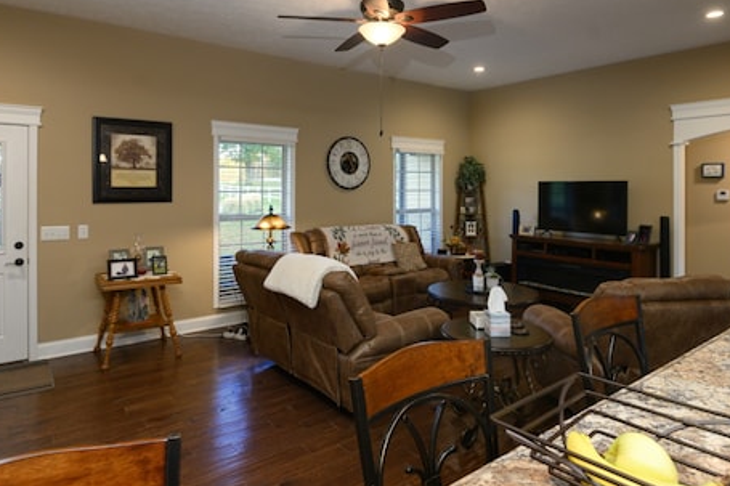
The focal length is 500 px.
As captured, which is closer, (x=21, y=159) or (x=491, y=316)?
(x=491, y=316)

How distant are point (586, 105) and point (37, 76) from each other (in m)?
6.06

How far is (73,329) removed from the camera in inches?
180

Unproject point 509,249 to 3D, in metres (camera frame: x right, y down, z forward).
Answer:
(2.14, 0.08, 7.40)

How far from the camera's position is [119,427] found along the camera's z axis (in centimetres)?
319

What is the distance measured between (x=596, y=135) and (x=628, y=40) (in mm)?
1410

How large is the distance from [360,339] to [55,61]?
145 inches

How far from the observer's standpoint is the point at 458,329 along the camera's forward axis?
3300 millimetres

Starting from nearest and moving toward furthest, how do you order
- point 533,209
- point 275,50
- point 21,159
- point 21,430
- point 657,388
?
point 657,388, point 21,430, point 21,159, point 275,50, point 533,209

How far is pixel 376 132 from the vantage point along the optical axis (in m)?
6.61

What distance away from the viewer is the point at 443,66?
6.04m

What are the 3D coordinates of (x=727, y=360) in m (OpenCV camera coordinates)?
(1.05, 0.33, 1.46)

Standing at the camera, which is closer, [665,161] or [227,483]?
[227,483]

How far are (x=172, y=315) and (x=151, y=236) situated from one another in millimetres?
814

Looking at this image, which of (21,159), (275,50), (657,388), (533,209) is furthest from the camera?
(533,209)

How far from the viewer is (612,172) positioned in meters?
6.12

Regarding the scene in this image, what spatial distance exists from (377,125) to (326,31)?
2.01 m

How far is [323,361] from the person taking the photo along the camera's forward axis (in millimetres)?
3427

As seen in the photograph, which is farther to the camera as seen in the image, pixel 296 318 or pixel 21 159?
pixel 21 159

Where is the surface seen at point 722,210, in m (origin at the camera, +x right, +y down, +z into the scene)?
(4.11, -0.38, 5.72)

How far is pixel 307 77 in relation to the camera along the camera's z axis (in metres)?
5.90

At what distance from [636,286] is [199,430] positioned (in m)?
2.87

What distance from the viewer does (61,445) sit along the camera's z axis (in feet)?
9.81
